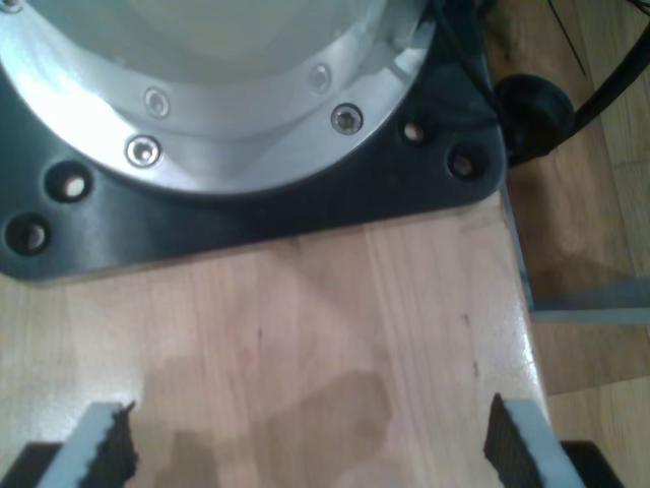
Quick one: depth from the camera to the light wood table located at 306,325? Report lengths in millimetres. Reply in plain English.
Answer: The light wood table located at 306,325 is at a depth of 178 mm.
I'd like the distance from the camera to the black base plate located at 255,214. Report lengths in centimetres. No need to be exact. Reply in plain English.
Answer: The black base plate located at 255,214 sits 16 cm from the camera.
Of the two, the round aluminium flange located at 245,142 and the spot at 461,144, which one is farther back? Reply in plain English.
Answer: Between the spot at 461,144 and the round aluminium flange located at 245,142, the one that lies farther from the camera is the spot at 461,144.
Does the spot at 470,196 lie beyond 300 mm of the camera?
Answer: no
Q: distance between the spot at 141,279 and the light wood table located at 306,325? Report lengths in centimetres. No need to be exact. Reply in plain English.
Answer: Between the spot at 141,279 and the light wood table located at 306,325, the distance is 5 cm.
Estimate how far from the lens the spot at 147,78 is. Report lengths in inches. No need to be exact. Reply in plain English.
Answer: The spot at 147,78 has a depth from the camera of 4 in.
